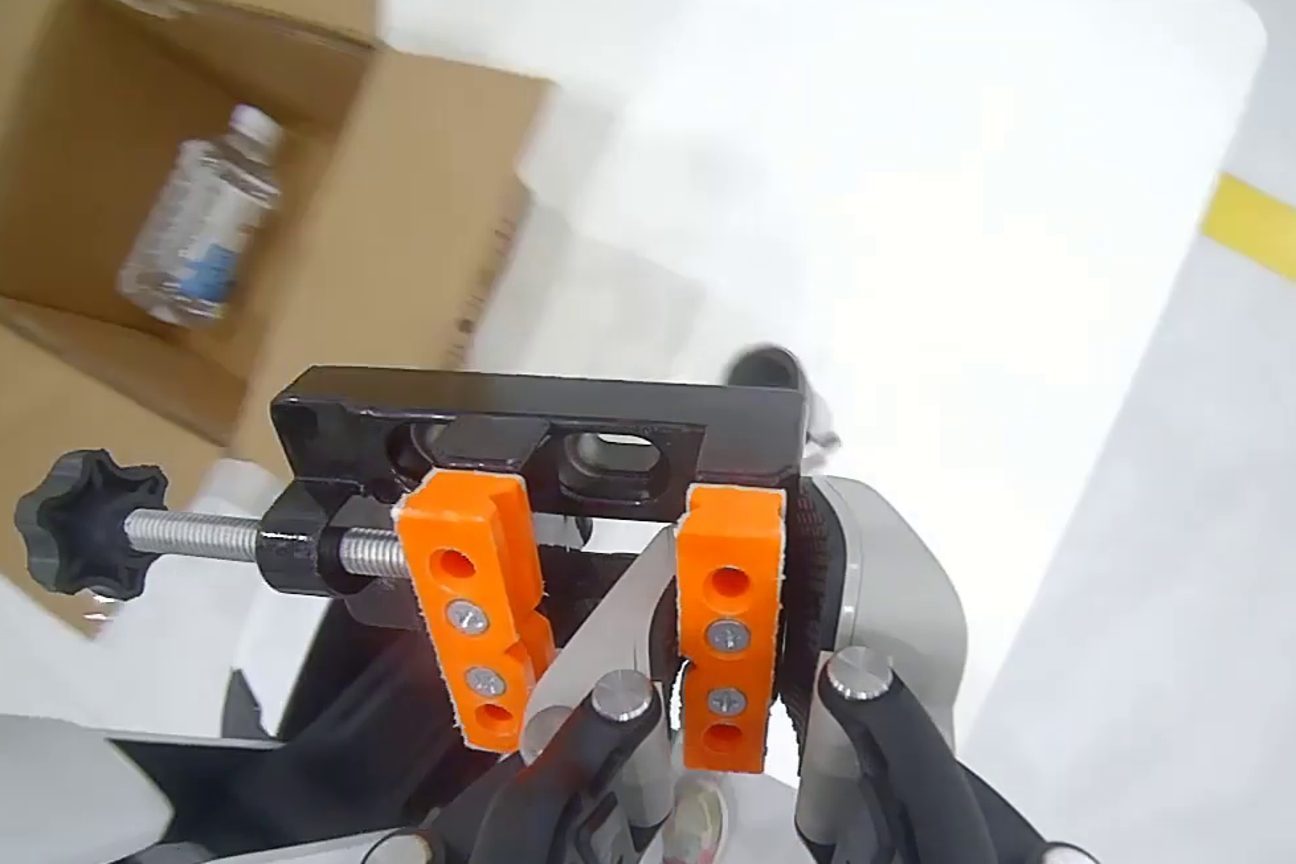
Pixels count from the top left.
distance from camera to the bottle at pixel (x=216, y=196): 0.482 m.
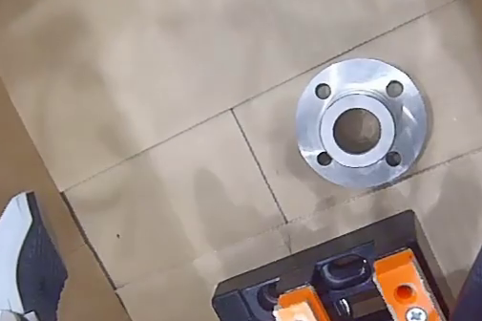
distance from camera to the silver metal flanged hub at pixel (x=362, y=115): 0.210 m.
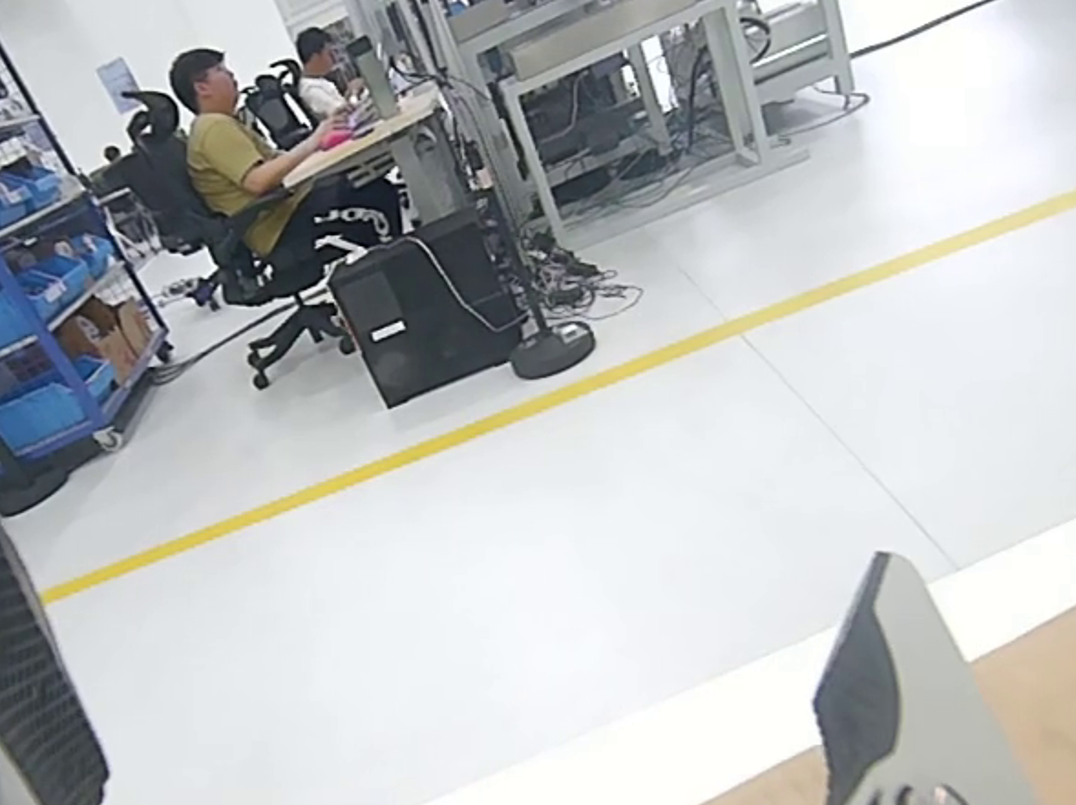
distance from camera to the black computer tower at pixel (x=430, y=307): 2.641 m.
